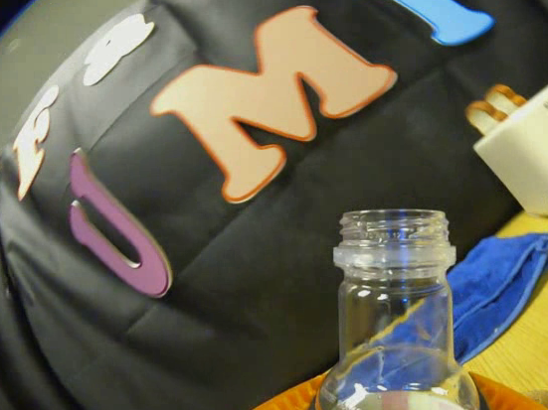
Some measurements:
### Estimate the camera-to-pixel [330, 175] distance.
I'd estimate 49.3 cm.

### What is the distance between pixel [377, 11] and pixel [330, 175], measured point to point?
39.1 cm or so.

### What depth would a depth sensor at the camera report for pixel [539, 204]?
Roughly 32.1 cm from the viewpoint.

